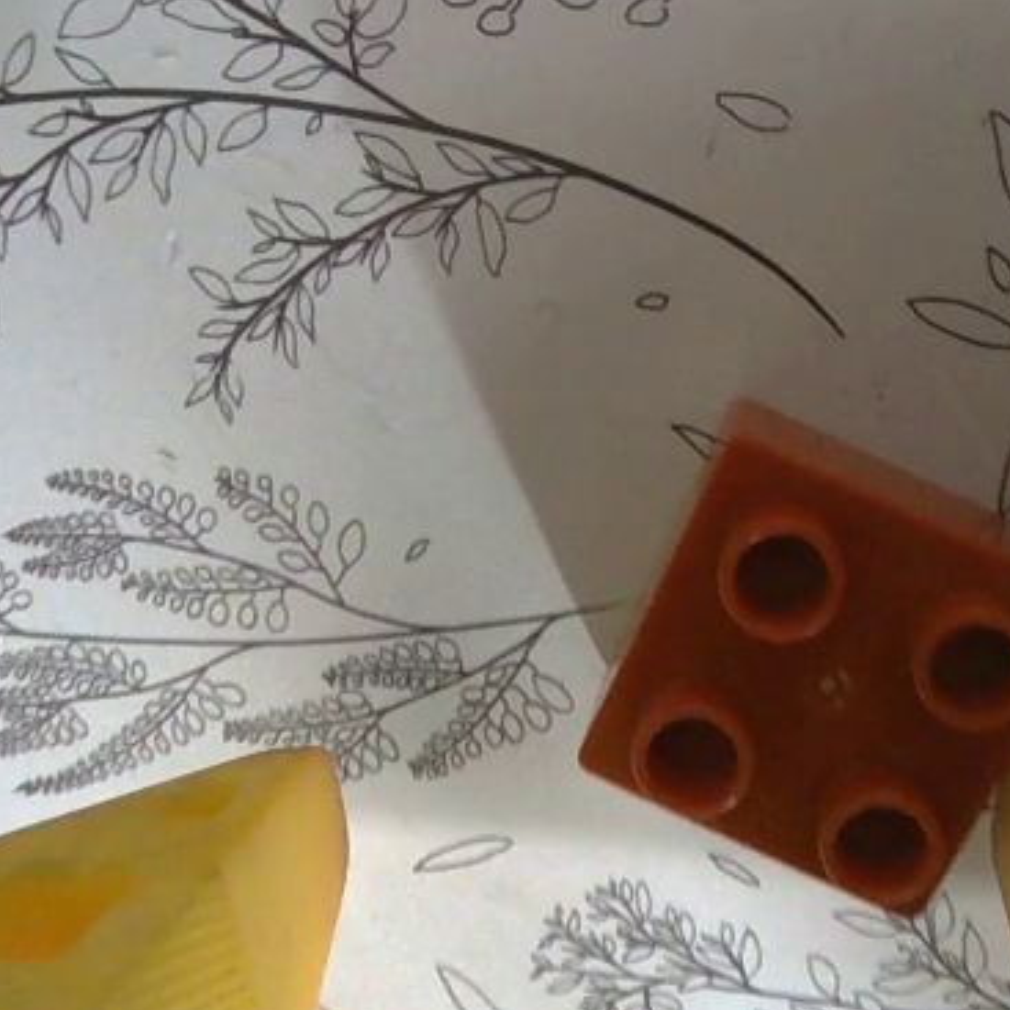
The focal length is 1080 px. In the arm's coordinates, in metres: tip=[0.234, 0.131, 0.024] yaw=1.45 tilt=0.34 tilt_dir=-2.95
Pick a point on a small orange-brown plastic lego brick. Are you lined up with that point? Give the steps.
Small orange-brown plastic lego brick: at (849, 650)
Going straight down, the gripper lands at: (671, 799)
Offset right in the image ≈ 0.014 m
Offset up in the image ≈ 0.017 m
Image right, in the arm's axes = (cos(yaw), sin(yaw)) = (cos(1.45), sin(1.45)) = (0.121, 0.993)
Image up, in the arm's axes = (-sin(yaw), cos(yaw)) = (-0.993, 0.121)
Move = offset right * image right + offset up * image up = 0.014 * (0.121, 0.993) + 0.017 * (-0.993, 0.121) = (-0.015, 0.016) m
Goal = tip + move = (0.234, 0.131) + (-0.015, 0.016) = (0.219, 0.147) m
Distance to move = sqrt((-0.015)^2 + 0.016^2) = 0.022 m
Lined up (within 0.02 m)? 0.022 >= 0.02, so no
